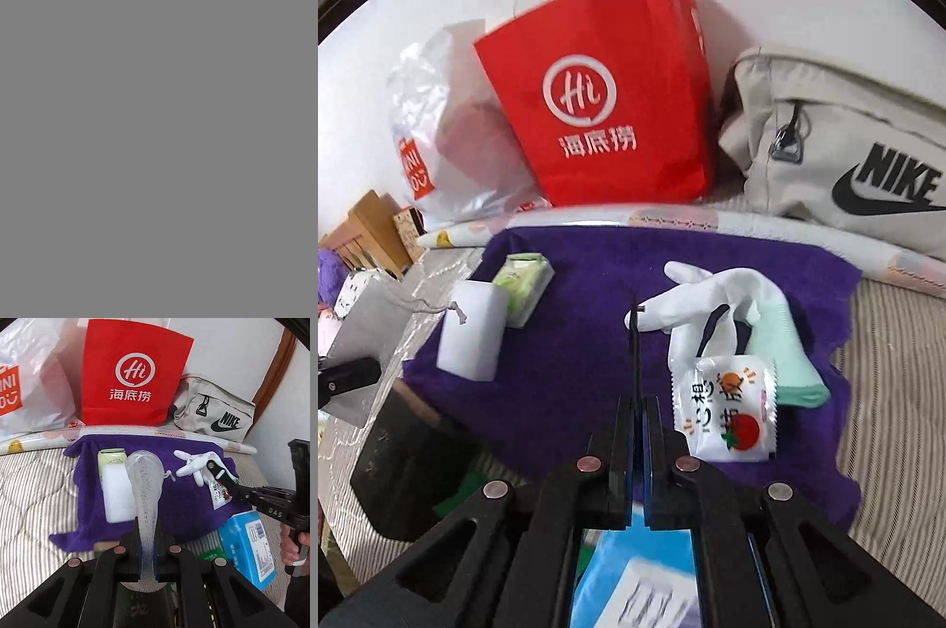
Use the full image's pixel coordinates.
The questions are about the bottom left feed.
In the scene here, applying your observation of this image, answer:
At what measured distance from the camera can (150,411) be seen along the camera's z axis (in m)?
0.357

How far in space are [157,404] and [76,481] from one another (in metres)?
0.268

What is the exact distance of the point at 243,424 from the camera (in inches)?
16.85

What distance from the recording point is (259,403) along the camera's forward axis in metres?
0.518

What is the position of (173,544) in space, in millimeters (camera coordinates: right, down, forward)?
(12, 44, 84)

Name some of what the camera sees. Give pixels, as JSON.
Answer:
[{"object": "mesh pouch", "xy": [145, 471]}]

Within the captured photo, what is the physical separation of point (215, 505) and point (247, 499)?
90mm

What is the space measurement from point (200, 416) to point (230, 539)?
0.323 metres

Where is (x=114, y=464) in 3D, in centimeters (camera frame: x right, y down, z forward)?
(-5.6, -1.2, 19.6)

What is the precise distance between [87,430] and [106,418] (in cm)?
8.4

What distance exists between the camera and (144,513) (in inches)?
3.72

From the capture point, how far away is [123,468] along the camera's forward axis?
7.83 inches

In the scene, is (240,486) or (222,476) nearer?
(240,486)

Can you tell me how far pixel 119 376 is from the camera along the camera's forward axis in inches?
10.20

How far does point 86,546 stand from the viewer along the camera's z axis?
145 mm

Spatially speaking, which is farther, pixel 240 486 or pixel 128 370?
pixel 128 370

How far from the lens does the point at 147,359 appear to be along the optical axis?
0.793ft

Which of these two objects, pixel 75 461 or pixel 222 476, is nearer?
pixel 222 476
